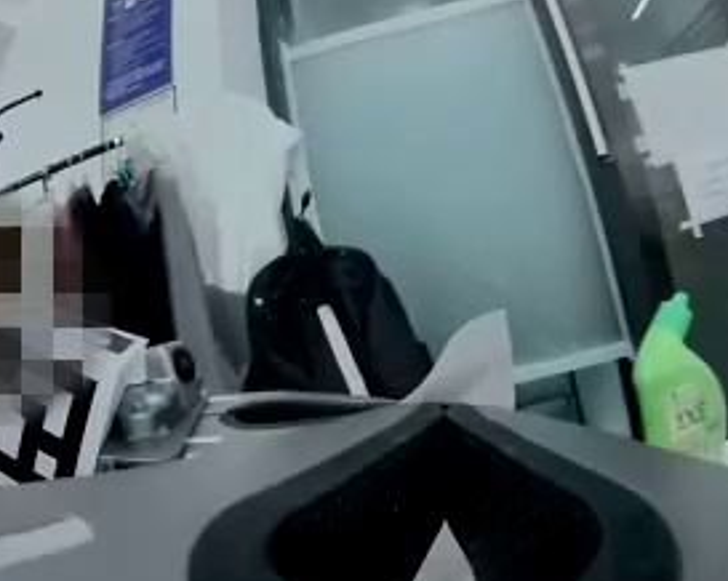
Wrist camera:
[request] Please tell me the depth of the point at (73, 145) as seen from the camera. I need it in centimeters.
[reply] 113.7 cm
[request] Is there a green bottle in view? Reply YES or NO.
[reply] YES
